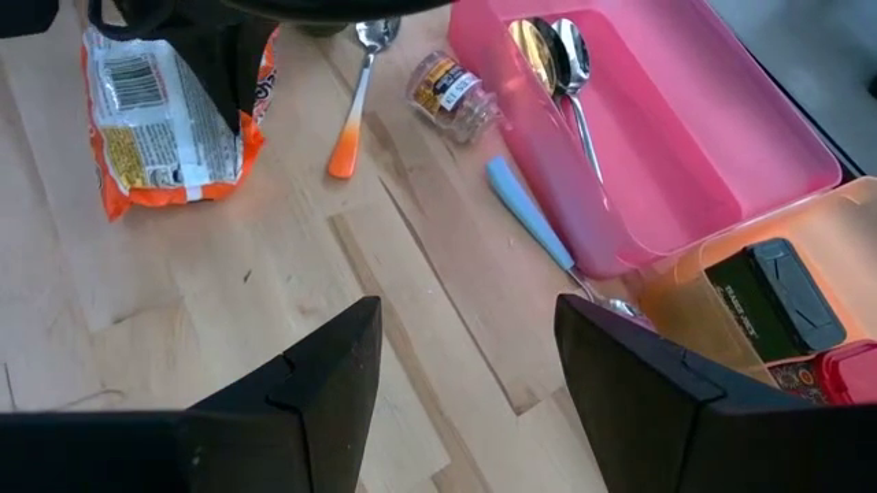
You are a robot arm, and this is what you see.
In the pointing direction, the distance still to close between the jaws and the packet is 14.0cm.
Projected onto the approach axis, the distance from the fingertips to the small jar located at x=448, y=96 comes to 20.6cm.
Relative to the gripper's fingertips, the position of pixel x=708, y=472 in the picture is lower.
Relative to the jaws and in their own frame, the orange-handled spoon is 5.6cm to the left, 8.7cm up and 27.0cm forward.
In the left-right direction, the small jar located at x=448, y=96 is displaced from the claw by 0.3cm to the left.
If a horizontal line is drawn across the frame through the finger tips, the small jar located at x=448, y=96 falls above it.
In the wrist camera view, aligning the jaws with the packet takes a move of 15.1cm to the left and 1.6cm up.
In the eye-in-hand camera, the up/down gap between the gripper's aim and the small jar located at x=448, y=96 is 4.4cm up.
